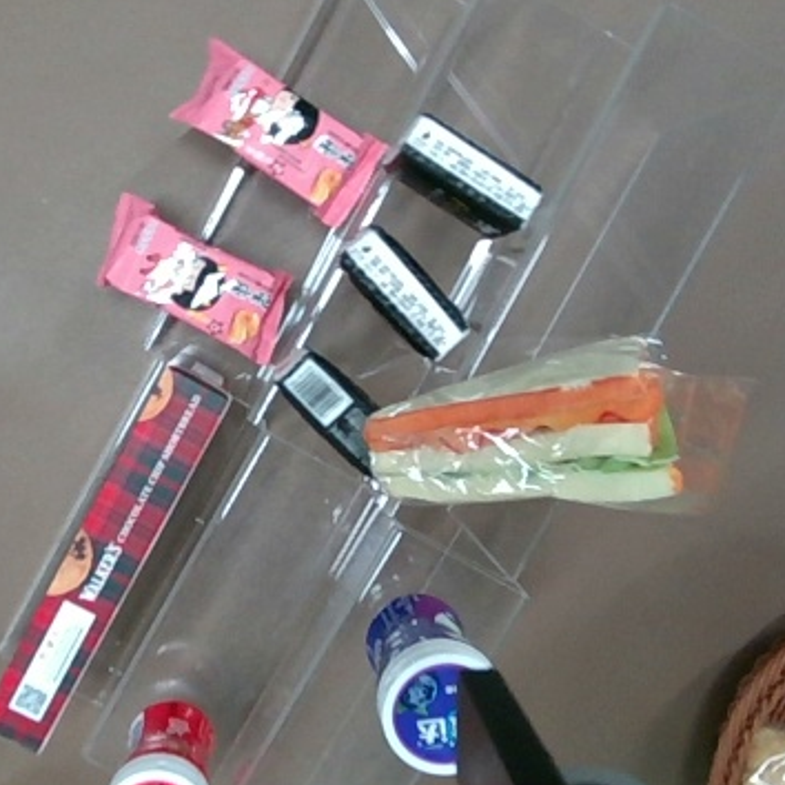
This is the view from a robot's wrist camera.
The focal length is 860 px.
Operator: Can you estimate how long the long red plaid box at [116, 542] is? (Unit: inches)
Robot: 9.3 inches
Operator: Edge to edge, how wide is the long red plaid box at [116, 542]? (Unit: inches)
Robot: 1.6 inches
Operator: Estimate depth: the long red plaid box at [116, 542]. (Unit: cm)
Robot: 48.2 centimeters
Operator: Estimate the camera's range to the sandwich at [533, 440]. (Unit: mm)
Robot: 363 millimeters
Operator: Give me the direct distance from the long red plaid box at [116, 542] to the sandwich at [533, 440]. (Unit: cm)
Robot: 24.0 centimeters
